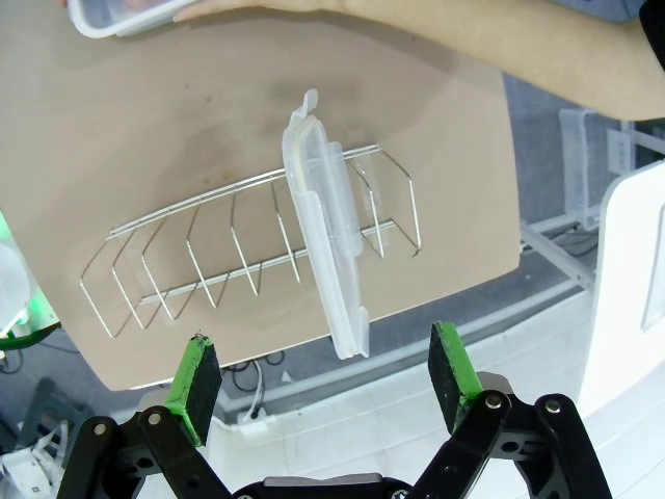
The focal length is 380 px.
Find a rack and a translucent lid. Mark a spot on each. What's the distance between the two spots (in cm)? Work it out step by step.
Rack: at (156, 218), depth ≈ 35.4 cm
Translucent lid: at (317, 184), depth ≈ 24.2 cm
Difference across the image ≈ 16.9 cm
Depth difference = 35.4 − 24.2 = 11.2 cm
Total distance = √(difference across the image² + depth difference²) = √(16.9² + 11.2²) = 20.3 cm
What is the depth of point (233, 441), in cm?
149.0
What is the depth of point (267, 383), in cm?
161.5
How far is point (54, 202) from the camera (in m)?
0.334
